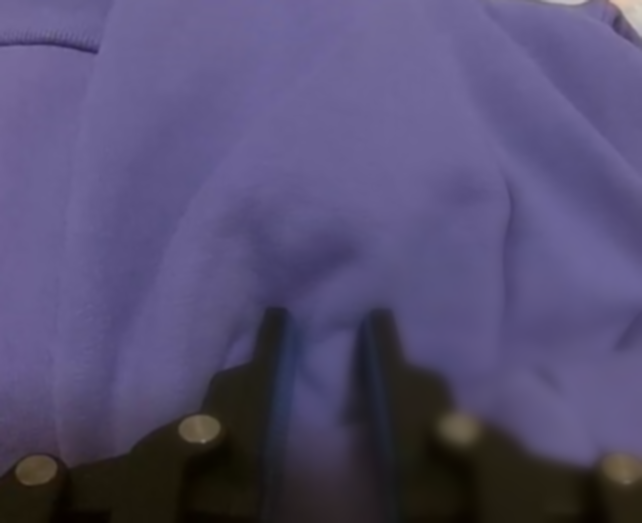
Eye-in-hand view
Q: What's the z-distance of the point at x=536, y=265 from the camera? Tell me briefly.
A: Approximately 14.7 centimetres.
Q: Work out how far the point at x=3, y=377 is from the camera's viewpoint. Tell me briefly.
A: Roughly 11.1 centimetres.
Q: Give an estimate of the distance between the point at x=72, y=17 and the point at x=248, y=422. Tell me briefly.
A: Approximately 16.3 centimetres.
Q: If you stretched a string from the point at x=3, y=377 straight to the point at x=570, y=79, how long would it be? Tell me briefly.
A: Best guess: 22.1 centimetres.
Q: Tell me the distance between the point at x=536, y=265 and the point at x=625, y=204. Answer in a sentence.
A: The distance is about 4.7 centimetres.
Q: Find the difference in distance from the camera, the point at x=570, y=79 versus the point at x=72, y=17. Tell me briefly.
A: Around 2.6 centimetres deeper.
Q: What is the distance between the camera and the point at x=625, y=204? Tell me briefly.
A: 16.1 centimetres, roughly.
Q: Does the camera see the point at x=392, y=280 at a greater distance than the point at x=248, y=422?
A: Yes
